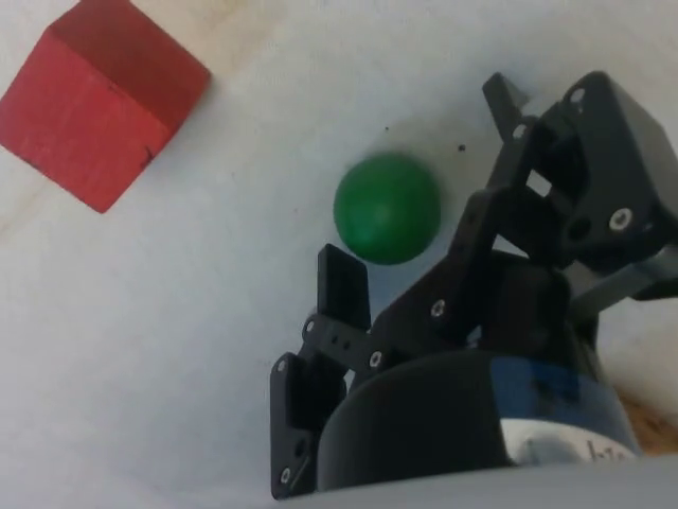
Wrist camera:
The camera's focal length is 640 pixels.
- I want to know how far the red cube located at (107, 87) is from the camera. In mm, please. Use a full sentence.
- The camera is separated from the red cube located at (107, 87) by 205 mm.
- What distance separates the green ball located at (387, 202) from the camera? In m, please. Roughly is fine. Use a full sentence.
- The green ball located at (387, 202) is at a depth of 0.24 m.
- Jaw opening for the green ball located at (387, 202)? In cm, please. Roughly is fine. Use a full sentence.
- For the green ball located at (387, 202), the width is 4 cm.
